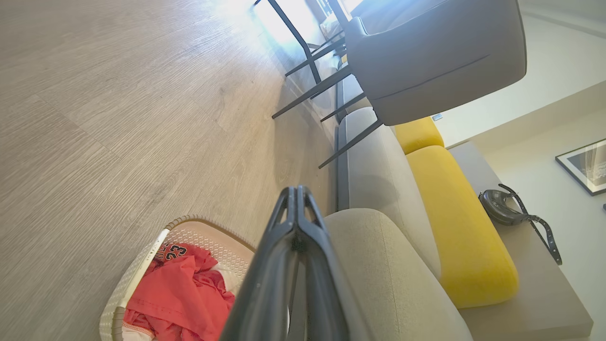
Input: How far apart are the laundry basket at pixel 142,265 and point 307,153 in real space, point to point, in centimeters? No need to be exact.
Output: 99
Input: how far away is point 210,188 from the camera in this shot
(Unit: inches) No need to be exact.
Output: 26
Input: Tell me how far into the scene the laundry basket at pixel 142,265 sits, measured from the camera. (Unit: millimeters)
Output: 300
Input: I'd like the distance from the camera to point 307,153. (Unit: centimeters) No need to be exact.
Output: 124
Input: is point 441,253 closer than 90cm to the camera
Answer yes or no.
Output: No
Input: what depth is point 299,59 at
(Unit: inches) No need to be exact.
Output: 73
